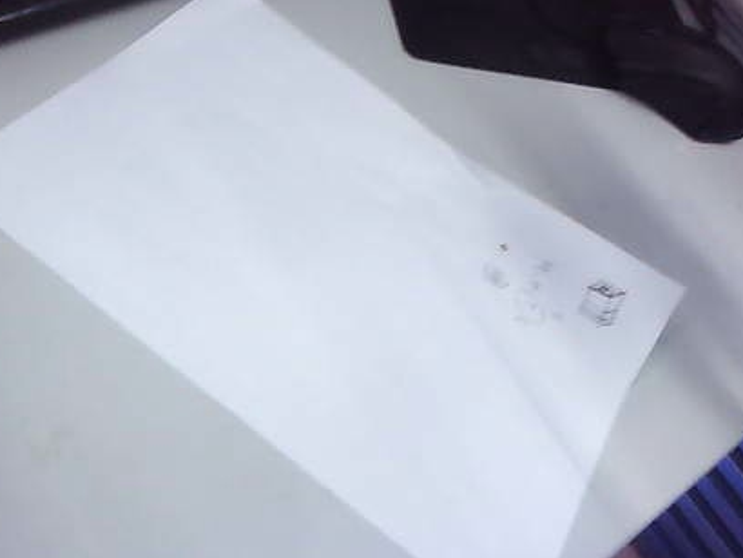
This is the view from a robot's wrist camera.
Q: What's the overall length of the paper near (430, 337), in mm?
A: 292 millimeters
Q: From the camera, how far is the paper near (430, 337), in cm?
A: 37.7 centimeters
